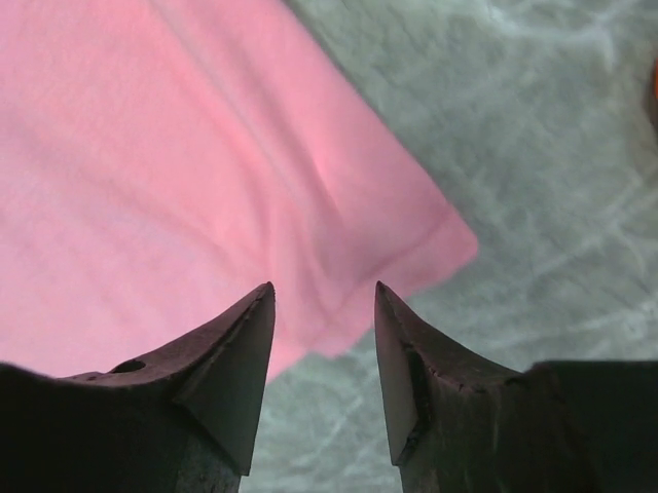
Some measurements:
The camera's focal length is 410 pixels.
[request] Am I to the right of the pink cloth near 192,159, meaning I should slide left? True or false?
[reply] True
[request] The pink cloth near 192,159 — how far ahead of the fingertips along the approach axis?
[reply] Approx. 0.051 metres
